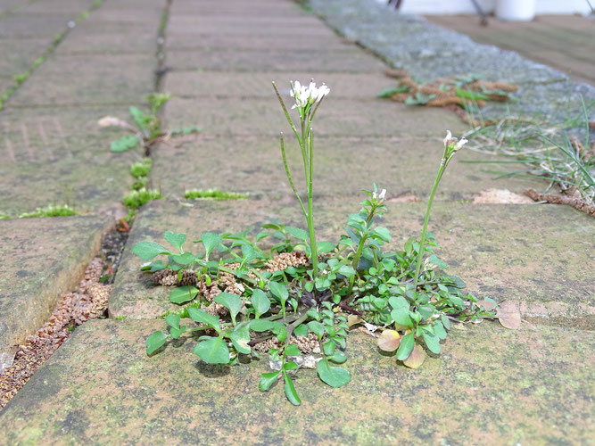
The moss located at (213,194) — real length?
0.031 meters

Give me the width of the clump of small plants located at (309,282), please.
0.129 meters

Along its longest axis, how long is the paving stone located at (328,169)?
0.211 meters

Length of the small seedling in crack located at (144,127) (longest side)?
0.059 meters

